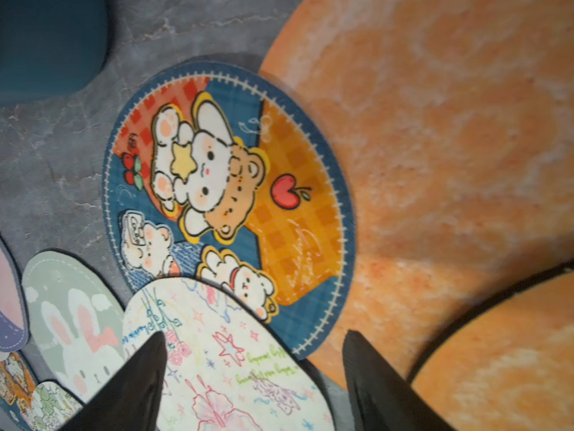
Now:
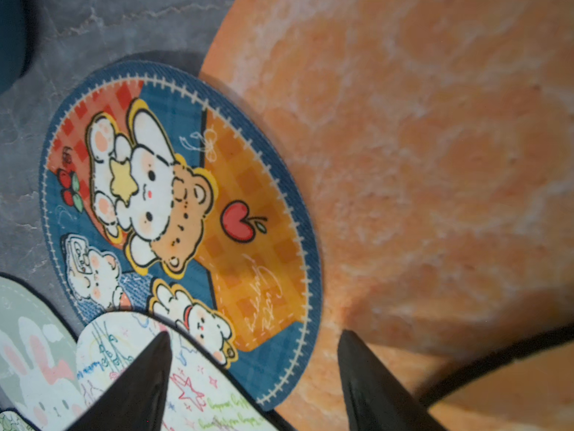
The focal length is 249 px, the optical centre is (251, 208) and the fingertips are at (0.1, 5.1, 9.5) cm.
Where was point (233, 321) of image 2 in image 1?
[276, 279]
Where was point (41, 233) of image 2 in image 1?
[99, 211]
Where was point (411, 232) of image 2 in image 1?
[431, 196]
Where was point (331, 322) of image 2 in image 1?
[362, 276]
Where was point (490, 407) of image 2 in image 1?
[495, 336]
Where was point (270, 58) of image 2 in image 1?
[320, 58]
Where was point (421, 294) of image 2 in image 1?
[439, 248]
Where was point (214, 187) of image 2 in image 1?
[267, 163]
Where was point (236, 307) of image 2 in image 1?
[279, 266]
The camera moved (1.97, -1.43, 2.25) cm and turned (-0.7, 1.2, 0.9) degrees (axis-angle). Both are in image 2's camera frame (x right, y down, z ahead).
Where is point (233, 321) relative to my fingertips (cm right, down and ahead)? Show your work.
In image 1: (276, 279)
Lens distortion: small
Corrected for the turn = (276, 279) rotated by (0.7, -1.2, -0.9) degrees = (272, 275)
Disparity in y = 275 - 321 = -46 px
Pixels from centre = 275 - 208 = 67 px
Depth = (focal length * move down - pixels from centre * move ahead) / disparity = (249 * (-1.43) - 67 * 2.25) / (-46) = (-356.07 - 150.75) / (-46) = -506.82 / (-46) = 11.0 cm
Right of the camera: about -0.8 cm
Down from the camera: about 4.7 cm
Offset = (right, down, depth) - fingertips = (-0.8, 4.7, 11.0) - (0.1, 5.1, 9.5) = (-0.9, -0.4, 1.5) cm
If I closed now, would that point be between the fingertips? maybe
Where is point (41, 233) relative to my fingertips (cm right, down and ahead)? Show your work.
In image 1: (99, 211)
Lens distortion: small
Corrected for the turn = (99, 211) rotated by (0.7, -1.2, -0.9) degrees = (92, 210)
Disparity in x = 92 - 41 = 51 px
Pixels from centre = 92 - 251 = -159 px
Depth = (focal length * move right - pixels from centre * move ahead) / disparity = (249 * 1.97 - (-159) * 2.25) / 51 = (490.53 - (-357.75)) / 51 = 848.28 / 51 = 16.6 cm
Right of the camera = (x - centre x) * depth / focal length = (41 - 251) * 16.6 / 249 = -14.0 cm
Down from the camera = (y - centre y) * depth / focal length = (233 - 208) * 16.6 / 249 = 1.7 cm
Offset = (right, down, depth) - fingertips = (-14.0, 1.7, 16.6) - (0.1, 5.1, 9.5) = (-14.1, -3.4, 7.1) cm
If I closed now, would that point be between the fingertips? no
